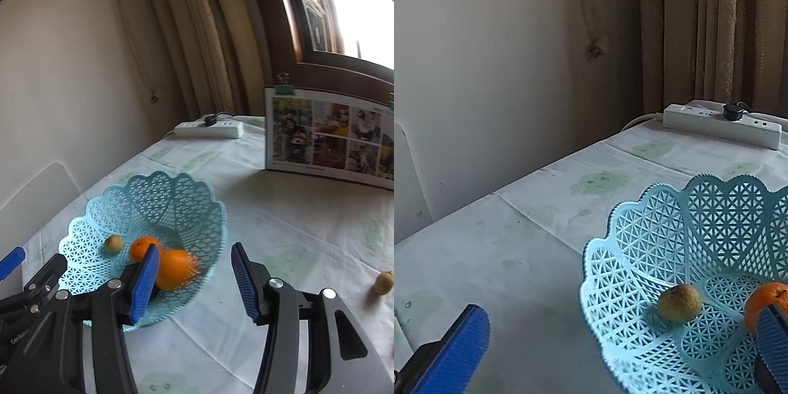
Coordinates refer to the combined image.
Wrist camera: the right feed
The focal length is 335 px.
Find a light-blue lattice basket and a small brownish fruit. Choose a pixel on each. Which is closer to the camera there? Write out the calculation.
Light-blue lattice basket: pixel (733, 212), depth ≈ 26.4 cm
Small brownish fruit: pixel (679, 303), depth ≈ 20.1 cm
Comparison: 20.1 < 26.4
Answer: small brownish fruit
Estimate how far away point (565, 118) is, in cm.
75.6
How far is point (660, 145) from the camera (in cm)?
45.3
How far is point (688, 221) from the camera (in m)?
0.258
